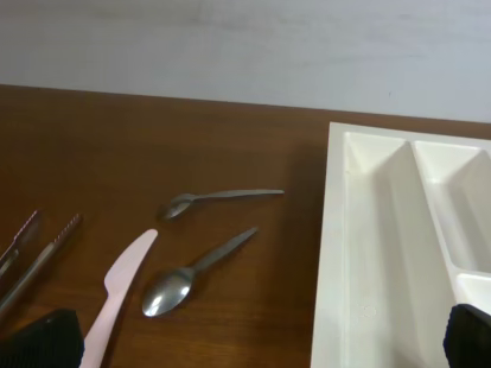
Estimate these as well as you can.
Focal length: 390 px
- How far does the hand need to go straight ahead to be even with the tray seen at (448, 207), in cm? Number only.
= 29.5
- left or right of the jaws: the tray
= right
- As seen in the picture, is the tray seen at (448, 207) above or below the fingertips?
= above
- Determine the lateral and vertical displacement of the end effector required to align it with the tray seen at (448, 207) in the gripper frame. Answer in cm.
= right by 19.7, down by 12.6
